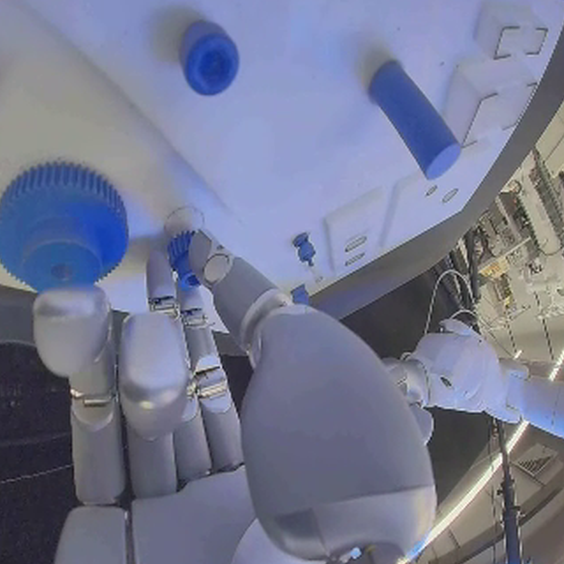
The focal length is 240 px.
depth reading for the blue gear at (60, 224): 0.065m.
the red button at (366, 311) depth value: Not in the image.
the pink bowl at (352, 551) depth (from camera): Not in view.
